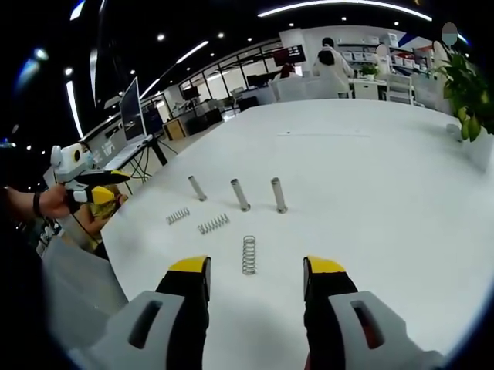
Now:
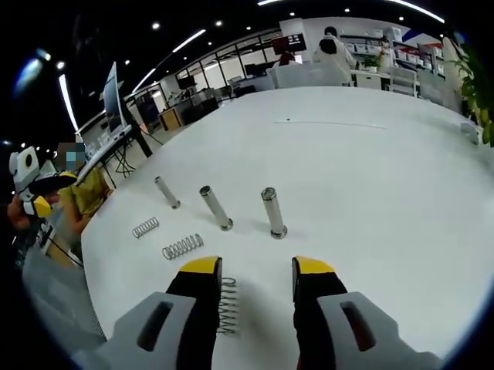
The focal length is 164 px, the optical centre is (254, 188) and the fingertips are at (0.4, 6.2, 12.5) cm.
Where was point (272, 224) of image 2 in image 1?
[277, 204]
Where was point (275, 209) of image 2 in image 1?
[279, 191]
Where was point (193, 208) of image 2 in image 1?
[217, 200]
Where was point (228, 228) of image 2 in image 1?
[246, 210]
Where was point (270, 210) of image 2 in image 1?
[275, 191]
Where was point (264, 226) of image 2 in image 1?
[273, 207]
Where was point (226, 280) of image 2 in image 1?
[247, 238]
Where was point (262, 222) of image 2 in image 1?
[271, 205]
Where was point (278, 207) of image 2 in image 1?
[280, 190]
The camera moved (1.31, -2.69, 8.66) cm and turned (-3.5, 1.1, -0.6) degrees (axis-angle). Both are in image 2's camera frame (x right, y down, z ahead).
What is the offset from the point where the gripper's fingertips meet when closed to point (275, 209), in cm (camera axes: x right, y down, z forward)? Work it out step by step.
Match in image 1: (279, 191)
Lens distortion: small
Corrected for the turn = (279, 191) rotated by (3.5, -1.1, 0.6) degrees = (276, 181)
Shift in y = 181 - 209 = -28 px
Pixels from centre = 181 - 188 = -7 px
Depth = (focal length * move down - pixels from centre * move ahead) / shift = (164 * (-2.69) - (-7) * 8.66) / (-28) = (-441.16 - (-60.62)) / (-28) = -380.54 / (-28) = 13.6 cm
Right of the camera = (x - centre x) * depth / focal length = (275 - 254) * 13.6 / 164 = 1.7 cm
Down from the camera = (y - centre y) * depth / focal length = (209 - 188) * 13.6 / 164 = 1.7 cm
Offset = (right, down, depth) - fingertips = (1.7, 1.7, 13.6) - (0.4, 6.2, 12.5) = (1.3, -4.5, 1.1) cm
If I closed now, would that point be between the fingertips? no
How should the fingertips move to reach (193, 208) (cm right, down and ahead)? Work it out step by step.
Match in image 1: (217, 200)
Lens distortion: too large to triangulate
Estimated depth ~ 22.7 cm
Right of the camera ~ -8.9 cm
Down from the camera ~ 2.9 cm
Offset = (right, down, depth) - fingertips = (-8.9, 2.9, 22.7) - (0.4, 6.2, 12.5) = (-9.3, -3.3, 10.2) cm
If I closed now, would that point be between the fingertips? no
